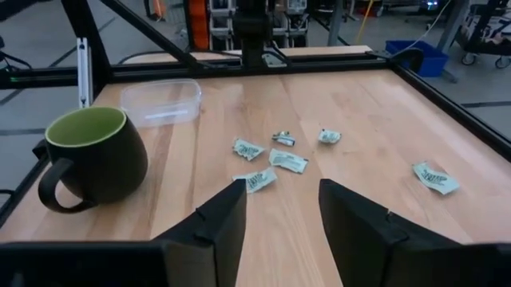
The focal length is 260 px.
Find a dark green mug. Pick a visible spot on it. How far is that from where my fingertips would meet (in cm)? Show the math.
Where the fingertips would meet: at (281, 188), depth ≈ 10.9 cm
Dark green mug: at (94, 144), depth ≈ 27.6 cm
Ahead = object depth - fingertip depth = 27.6 - 10.9 = 16.7 cm
Right of the fingertips ≈ -18.5 cm
Down from the fingertips ≈ -1.8 cm
Total distance = √(ahead² + right² + down²) = √(16.7² + (-18.5)² + (-1.8)²) = 25.0 cm
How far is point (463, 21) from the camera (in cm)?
278.4
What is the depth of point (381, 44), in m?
2.934
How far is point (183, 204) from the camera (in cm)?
34.3
